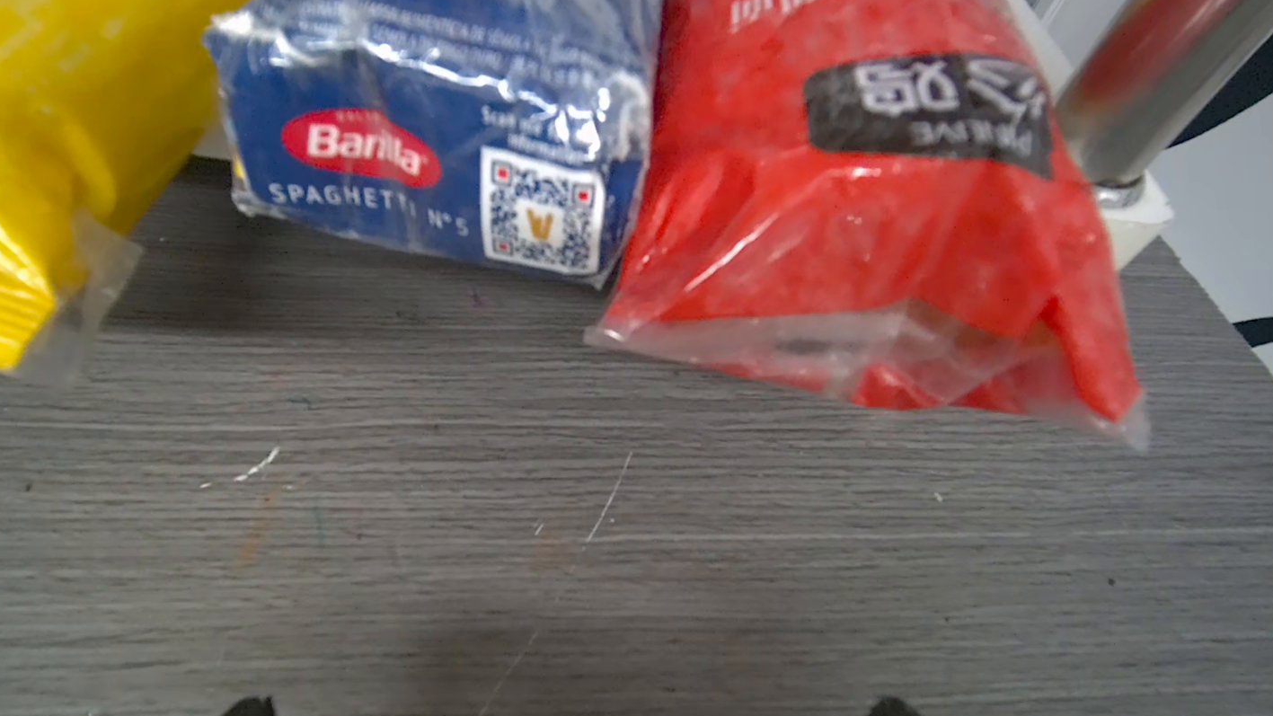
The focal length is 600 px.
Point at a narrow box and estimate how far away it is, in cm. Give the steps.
Pixel: (438, 118)
Edge pixels: (221, 18), (656, 63)
Span in the image = √((656 - 221)² + (63 - 18)²) = 437 px
Physical span ≈ 6.3 cm
Distance from the camera = focal length × physical span / span in the image = 600 × 6.3 / 437 = 8.6 cm
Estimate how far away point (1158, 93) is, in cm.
12.8
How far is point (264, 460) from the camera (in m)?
0.16
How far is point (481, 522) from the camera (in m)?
0.15
